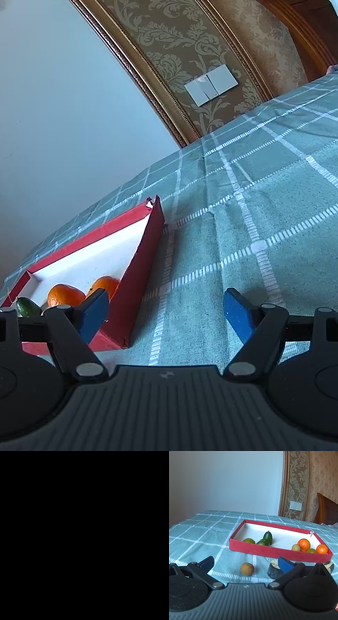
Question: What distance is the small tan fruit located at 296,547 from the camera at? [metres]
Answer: 0.256 meters

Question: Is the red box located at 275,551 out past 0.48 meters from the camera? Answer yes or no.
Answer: no

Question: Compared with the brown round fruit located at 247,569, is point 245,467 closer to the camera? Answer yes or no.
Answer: no

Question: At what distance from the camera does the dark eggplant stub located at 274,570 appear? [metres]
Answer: 0.169 meters

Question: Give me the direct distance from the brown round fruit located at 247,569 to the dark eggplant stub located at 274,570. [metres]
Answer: 0.050 meters

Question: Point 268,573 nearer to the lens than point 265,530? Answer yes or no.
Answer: yes

